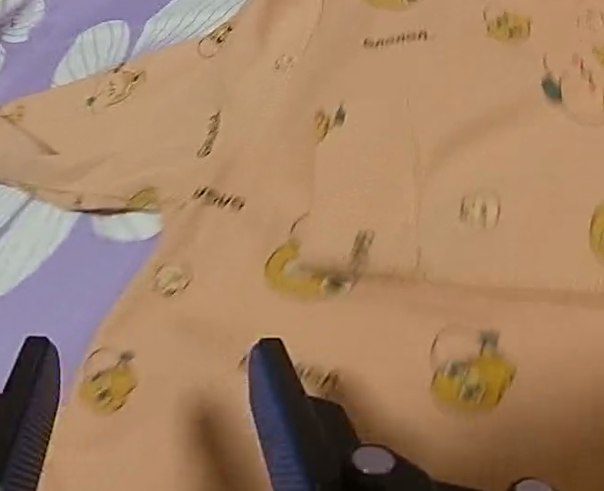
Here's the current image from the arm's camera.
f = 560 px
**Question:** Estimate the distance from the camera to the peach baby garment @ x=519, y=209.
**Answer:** The peach baby garment @ x=519, y=209 sits about 16.6 cm away.

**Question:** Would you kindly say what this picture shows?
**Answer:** A robot or hand-held gripper is positioned over a peach printed garment lying on a purple floral cloth.

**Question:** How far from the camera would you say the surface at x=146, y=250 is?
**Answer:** Looks like 22.8 cm.

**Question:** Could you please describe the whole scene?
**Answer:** A peach garment printed with small yellow pictures and dark lettering is spread out on a purple fabric with large white flowers. One sleeve reaches out towards the left, and the dark jaws of a gripper show at the bottom of the view.

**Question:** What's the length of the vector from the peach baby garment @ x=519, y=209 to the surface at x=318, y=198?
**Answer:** Just about 7.2 cm.

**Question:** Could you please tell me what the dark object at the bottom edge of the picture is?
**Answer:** A two-jawed gripper

